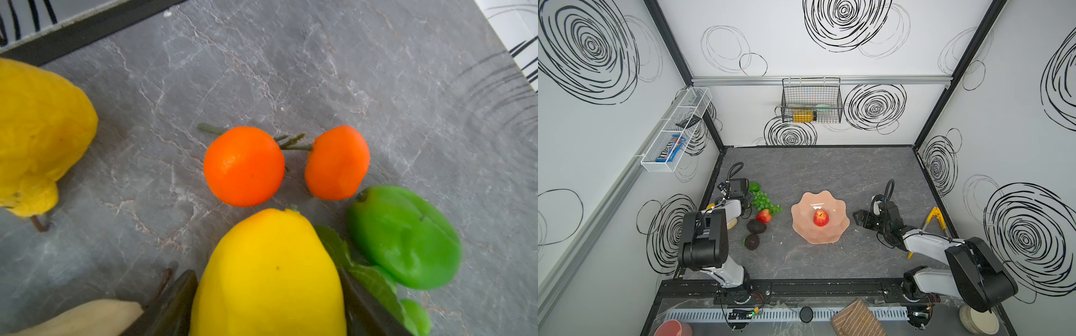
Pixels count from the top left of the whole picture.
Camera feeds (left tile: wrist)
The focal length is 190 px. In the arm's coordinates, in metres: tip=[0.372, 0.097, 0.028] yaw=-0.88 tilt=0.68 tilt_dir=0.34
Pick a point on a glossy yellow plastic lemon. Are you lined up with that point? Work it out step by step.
Glossy yellow plastic lemon: pixel (267, 276)
Spot straight below the gripper: (265, 279)
Gap right in the picture ≈ -0.007 m
Gap up in the picture ≈ 0.011 m
Picture right, in the arm's axes = (cos(yaw), sin(yaw)) = (cos(-0.88), sin(-0.88)) = (0.637, -0.771)
Picture up, in the arm's axes = (-sin(yaw), cos(yaw)) = (0.771, 0.637)
Move = gap right · picture right + gap up · picture up = -0.007 · (0.637, -0.771) + 0.011 · (0.771, 0.637) = (0.004, 0.012) m
Target = tip + move = (0.372, 0.097) + (0.004, 0.012) = (0.376, 0.109) m
Distance to move = √(0.004² + 0.012²) = 0.013 m
Lined up (within 0.02 m)? 0.013 < 0.02, so yes
